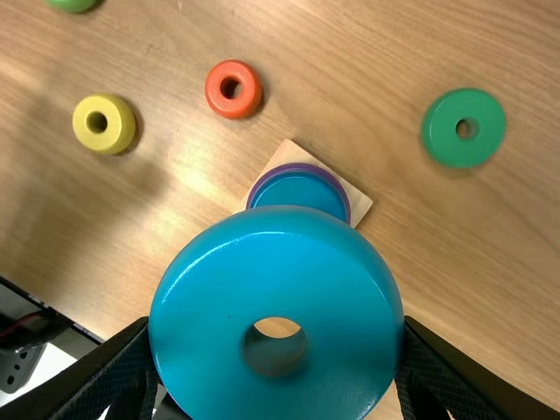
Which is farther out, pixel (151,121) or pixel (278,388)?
pixel (151,121)
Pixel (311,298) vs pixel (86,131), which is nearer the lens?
pixel (311,298)
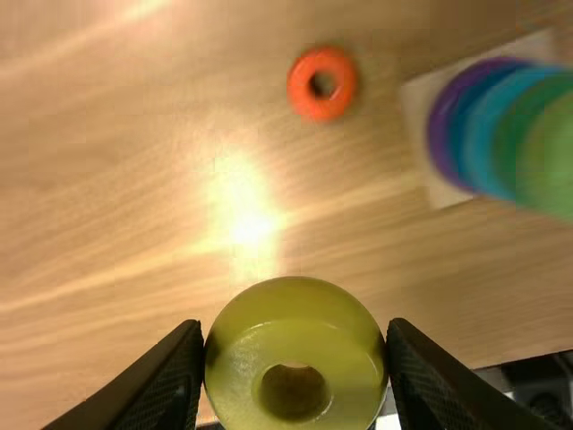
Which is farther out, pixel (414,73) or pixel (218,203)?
pixel (218,203)
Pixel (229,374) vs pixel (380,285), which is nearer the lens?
pixel (229,374)
